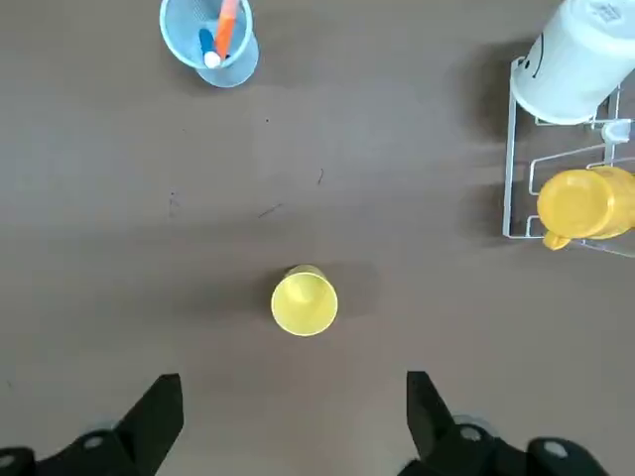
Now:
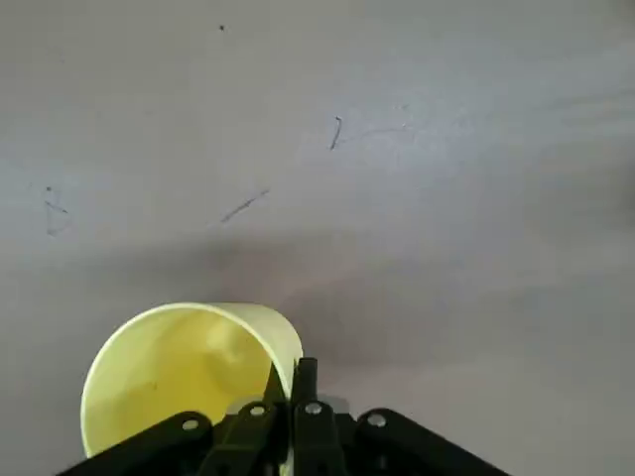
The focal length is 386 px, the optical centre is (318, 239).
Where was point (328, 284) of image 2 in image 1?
[311, 251]
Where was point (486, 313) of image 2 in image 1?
[389, 271]
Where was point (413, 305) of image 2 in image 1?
[353, 264]
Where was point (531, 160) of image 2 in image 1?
[415, 196]
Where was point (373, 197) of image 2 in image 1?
[336, 209]
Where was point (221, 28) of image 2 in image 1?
[266, 119]
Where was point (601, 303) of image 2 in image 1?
[446, 270]
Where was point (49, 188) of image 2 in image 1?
[172, 193]
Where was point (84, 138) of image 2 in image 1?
[192, 169]
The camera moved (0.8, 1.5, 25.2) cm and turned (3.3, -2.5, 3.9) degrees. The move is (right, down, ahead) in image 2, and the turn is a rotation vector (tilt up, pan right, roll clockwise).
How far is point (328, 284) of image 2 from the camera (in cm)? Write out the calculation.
In image 1: (311, 251)
Lens distortion: small
With the camera's turn undone = (311, 251) rotated by (-3.3, 2.5, -3.9) degrees = (329, 273)
Parallax in y = 273 - 284 = -11 px
Pixels from centre = 273 - 239 = 34 px
Depth = (focal length × move down - pixels from centre × move ahead) / parallax = (386 × 1.5 - 34 × 25.2) / (-11) = (579 - 856.8) / (-11) = -277.8 / (-11) = 25.3 cm
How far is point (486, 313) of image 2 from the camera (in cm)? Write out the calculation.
In image 1: (389, 271)
Lens distortion: small
With the camera's turn undone = (389, 271) rotated by (-3.3, 2.5, -3.9) degrees = (410, 288)
Parallax in x = 410 - 486 = -76 px
Pixels from centre = 410 - 318 = 92 px
Depth = (focal length × move right - pixels from centre × move ahead) / parallax = (386 × 0.8 - 92 × 25.2) / (-76) = (308.8 - 2318.4) / (-76) = -2009.6 / (-76) = 26.4 cm
